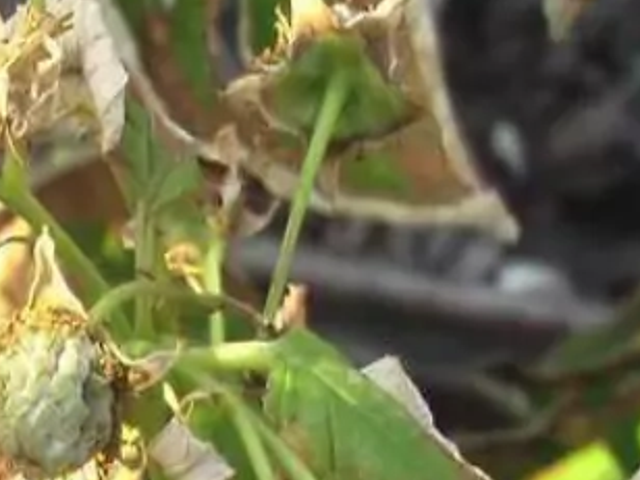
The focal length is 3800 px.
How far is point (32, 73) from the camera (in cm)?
30.5
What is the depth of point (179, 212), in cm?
34.6
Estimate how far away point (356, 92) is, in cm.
32.5
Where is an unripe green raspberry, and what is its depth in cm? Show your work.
Pixel: (52, 397)
Opposite edges: (50, 476), (55, 314)
Size in pixels = √((55 - 50)² + (476 - 314)²) = 162 px
Real size ≈ 1.3 cm
Depth = focal length × real size / size in pixels = 3800 × 1.3 / 162 = 30.5 cm
